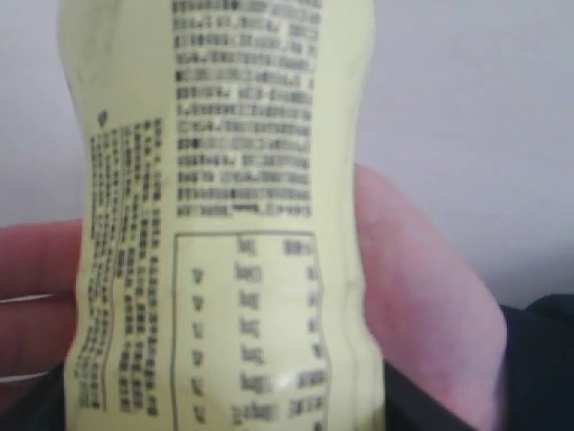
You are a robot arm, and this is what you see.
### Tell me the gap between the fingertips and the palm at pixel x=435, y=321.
2.3 inches.

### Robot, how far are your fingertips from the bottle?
1.8 inches.

